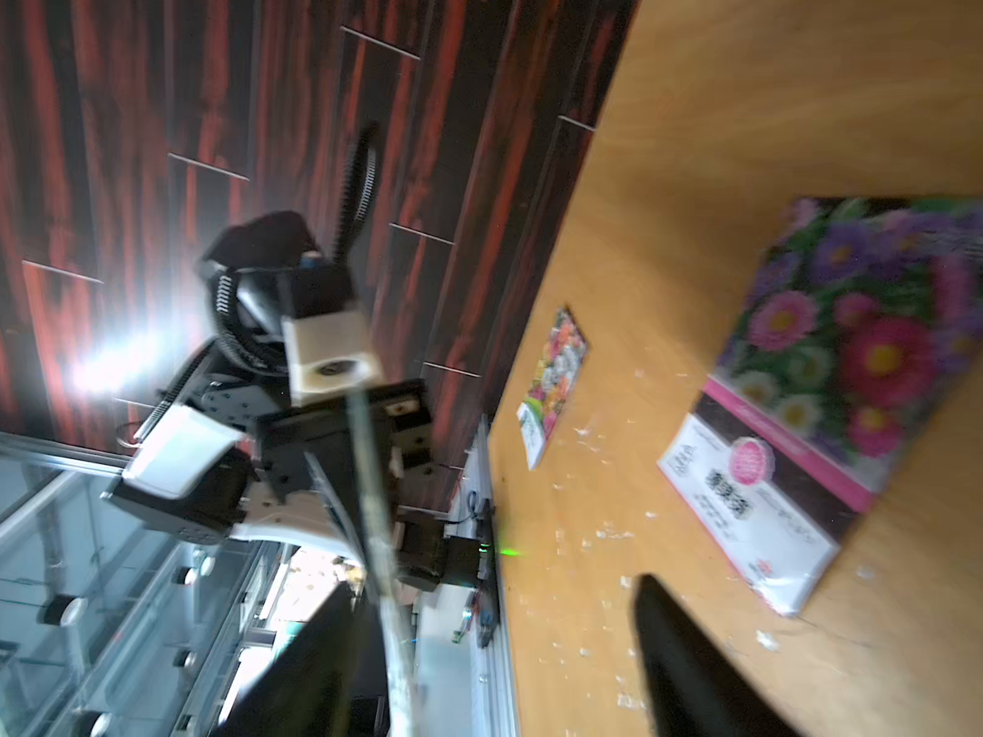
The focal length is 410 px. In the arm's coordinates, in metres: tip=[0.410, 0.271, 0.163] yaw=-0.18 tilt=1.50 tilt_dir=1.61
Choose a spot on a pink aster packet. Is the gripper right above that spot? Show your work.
Pink aster packet: at (813, 395)
Where the gripper would land: (970, 681)
Offset right in the image: about 0.018 m, ignoring height (the point only appears left of the landing spot because of the viewpoint)
Offset up in the image: about 0.101 m
Image right, in the arm's axes = (cos(yaw), sin(yaw)) = (cos(-0.18), sin(-0.18)) = (0.984, -0.179)
Image up, in the arm's axes = (-sin(yaw), cos(yaw)) = (0.179, 0.984)
Move = offset right * image right + offset up * image up = 0.018 * (0.984, -0.179) + 0.101 * (0.179, 0.984) = (0.036, 0.096) m
Goal = tip + move = (0.410, 0.271) + (0.036, 0.096) = (0.446, 0.367) m
Length of the move = sqrt(0.036^2 + 0.096^2) = 0.103 m
Lined up (within 0.02 m)? 0.103 >= 0.02, so no
